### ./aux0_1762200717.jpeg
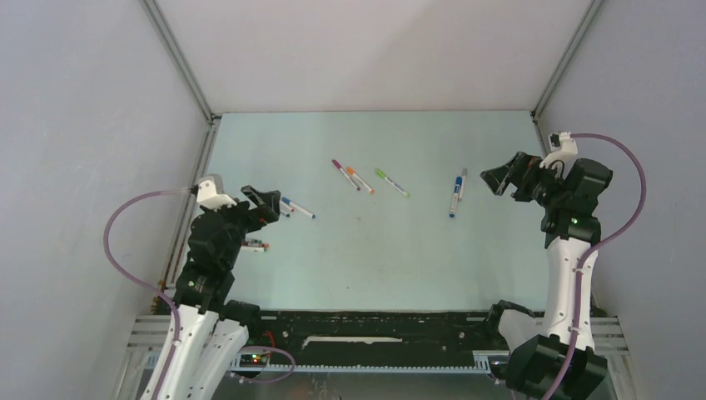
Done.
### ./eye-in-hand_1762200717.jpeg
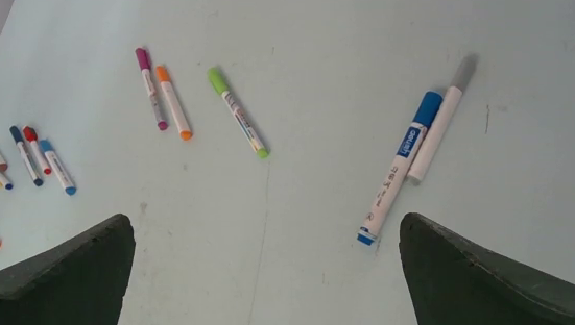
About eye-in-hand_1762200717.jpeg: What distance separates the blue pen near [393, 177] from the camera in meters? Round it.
0.38 m.
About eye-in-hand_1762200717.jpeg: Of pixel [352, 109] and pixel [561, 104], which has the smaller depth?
Pixel [561, 104].
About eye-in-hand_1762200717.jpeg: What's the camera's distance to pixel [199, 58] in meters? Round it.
0.56 m.
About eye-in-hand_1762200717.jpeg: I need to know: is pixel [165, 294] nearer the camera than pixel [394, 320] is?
No.
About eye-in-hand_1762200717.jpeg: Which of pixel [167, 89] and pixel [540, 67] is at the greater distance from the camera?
Pixel [167, 89].
